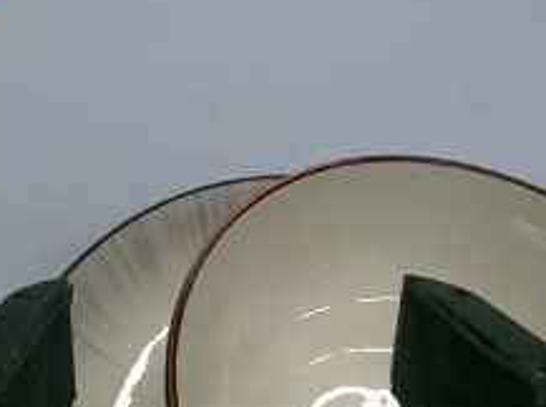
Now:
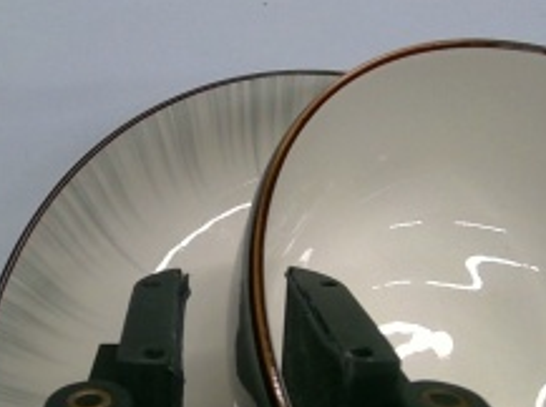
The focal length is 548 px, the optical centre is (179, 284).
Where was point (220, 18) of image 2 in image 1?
[175, 134]
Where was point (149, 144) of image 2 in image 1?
[113, 261]
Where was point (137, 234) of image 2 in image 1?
[112, 337]
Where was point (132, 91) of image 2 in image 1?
[104, 208]
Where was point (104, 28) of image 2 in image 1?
[77, 157]
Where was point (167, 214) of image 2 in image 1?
[137, 316]
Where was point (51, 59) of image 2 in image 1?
[34, 189]
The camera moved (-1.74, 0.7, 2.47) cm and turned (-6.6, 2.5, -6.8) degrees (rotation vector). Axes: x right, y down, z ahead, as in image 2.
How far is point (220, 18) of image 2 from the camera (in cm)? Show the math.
In image 1: (175, 134)
Lens distortion: small
Without the rotation = (175, 134) rotated by (6.6, -2.5, 6.8) degrees = (173, 63)
Disparity in x = 173 - 220 = -47 px
Pixels from centre = 173 - 179 = -6 px
Depth = (focal length * move right - pixels from centre * move ahead) / disparity = (548 * (-1.74) - (-6) * 2.47) / (-47) = (-953.52 - (-14.82)) / (-47) = -938.7 / (-47) = 20.0 cm
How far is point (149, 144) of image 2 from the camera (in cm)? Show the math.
In image 1: (113, 261)
Lens distortion: small
Without the rotation = (113, 261) rotated by (6.6, -2.5, 6.8) degrees = (95, 188)
Disparity in x = 95 - 149 = -54 px
Pixels from centre = 95 - 179 = -84 px
Depth = (focal length * move right - pixels from centre * move ahead) / disparity = (548 * (-1.74) - (-84) * 2.47) / (-54) = (-953.52 - (-207.48)) / (-54) = -746.04 / (-54) = 13.8 cm
